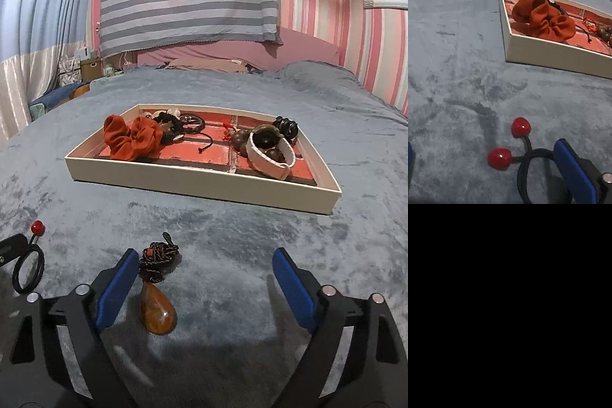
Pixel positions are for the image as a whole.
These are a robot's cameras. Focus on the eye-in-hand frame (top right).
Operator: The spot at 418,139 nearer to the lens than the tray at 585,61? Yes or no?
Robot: Yes.
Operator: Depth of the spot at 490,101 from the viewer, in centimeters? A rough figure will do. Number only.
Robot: 16
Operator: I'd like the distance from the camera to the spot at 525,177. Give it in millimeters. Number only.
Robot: 125
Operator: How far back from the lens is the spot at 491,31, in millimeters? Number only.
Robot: 244
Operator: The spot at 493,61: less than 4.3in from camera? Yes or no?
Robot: No.
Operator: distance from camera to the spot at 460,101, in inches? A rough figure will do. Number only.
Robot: 6
